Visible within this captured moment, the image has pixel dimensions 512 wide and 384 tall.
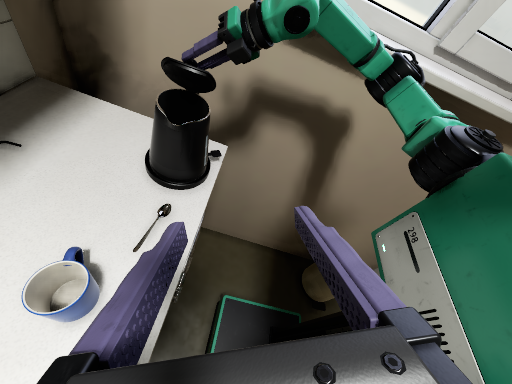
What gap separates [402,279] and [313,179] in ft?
2.517

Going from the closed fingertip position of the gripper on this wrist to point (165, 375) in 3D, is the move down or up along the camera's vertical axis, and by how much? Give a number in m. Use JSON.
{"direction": "down", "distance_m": 0.018}

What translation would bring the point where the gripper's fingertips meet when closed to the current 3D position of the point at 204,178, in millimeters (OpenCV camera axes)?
(-138, -63, 479)

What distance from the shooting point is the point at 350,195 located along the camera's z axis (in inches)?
43.28

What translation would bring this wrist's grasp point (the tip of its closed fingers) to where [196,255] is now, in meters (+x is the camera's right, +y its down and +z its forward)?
(-0.374, 0.387, 1.269)

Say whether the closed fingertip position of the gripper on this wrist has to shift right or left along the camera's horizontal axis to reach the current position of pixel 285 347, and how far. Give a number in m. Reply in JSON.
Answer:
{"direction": "right", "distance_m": 0.018}

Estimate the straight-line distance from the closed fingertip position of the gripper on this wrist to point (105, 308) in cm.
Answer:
9.5

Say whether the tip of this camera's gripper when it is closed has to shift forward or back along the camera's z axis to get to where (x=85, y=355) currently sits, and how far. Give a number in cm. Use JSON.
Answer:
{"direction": "back", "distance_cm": 10.1}

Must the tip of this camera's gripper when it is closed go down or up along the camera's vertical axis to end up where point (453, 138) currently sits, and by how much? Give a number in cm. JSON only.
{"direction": "up", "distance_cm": 10.2}

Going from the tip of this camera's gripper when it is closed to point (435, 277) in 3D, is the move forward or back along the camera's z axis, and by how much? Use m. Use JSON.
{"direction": "forward", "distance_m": 0.105}

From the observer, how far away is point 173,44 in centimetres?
70.1

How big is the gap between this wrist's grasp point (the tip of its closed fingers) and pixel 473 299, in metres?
0.260

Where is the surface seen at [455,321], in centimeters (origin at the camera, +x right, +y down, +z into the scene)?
(21.3, 13.8, 23.7)

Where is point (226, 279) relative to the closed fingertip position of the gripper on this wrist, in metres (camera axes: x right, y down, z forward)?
(-0.176, 0.531, 1.243)

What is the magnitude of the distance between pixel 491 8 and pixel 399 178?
1.888 feet

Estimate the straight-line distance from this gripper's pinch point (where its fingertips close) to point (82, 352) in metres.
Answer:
0.109

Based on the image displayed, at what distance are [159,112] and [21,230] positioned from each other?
36.2 cm

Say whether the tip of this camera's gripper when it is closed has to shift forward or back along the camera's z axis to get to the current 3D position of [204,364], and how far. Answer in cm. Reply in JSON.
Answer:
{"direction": "back", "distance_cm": 11.4}

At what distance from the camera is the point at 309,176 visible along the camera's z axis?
1043mm

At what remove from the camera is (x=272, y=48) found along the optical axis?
66.9 centimetres
